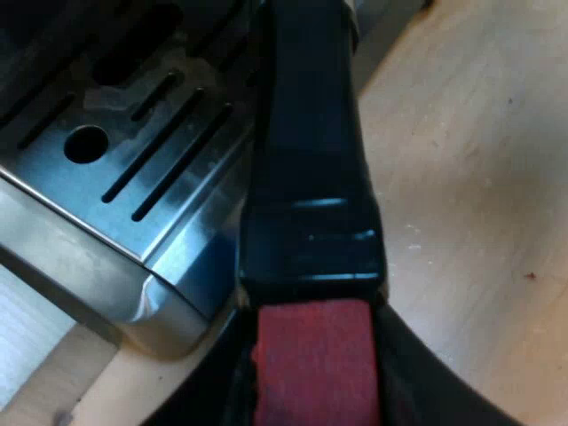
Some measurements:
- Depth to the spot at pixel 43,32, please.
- about 25.4 cm
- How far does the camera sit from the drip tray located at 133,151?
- about 22.8 cm
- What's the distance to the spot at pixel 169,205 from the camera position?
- about 21.7 cm
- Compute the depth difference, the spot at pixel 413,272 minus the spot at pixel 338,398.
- about 17.7 cm
